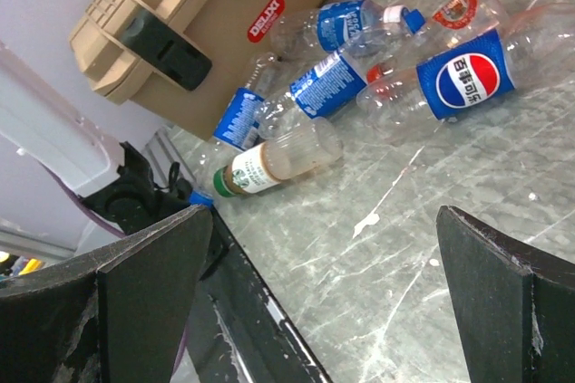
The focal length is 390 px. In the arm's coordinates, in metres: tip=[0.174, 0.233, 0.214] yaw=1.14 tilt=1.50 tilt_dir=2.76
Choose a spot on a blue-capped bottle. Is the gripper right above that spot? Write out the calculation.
Blue-capped bottle: pixel (311, 31)
Where the gripper would land: (489, 322)
Offset right in the image: about -0.137 m
Offset up in the image: about 0.376 m
Image right, in the arm's axes = (cos(yaw), sin(yaw)) = (cos(1.14), sin(1.14)) = (0.418, 0.909)
Image up, in the arm's axes = (-sin(yaw), cos(yaw)) = (-0.909, 0.418)
Move = offset right * image right + offset up * image up = -0.137 * (0.418, 0.909) + 0.376 * (-0.909, 0.418) = (-0.399, 0.033) m
Target = tip + move = (0.174, 0.233) + (-0.399, 0.033) = (-0.225, 0.266) m
Length of the move = sqrt((-0.399)^2 + 0.033^2) = 0.400 m
Lined up (within 0.02 m)? 0.400 >= 0.02, so no
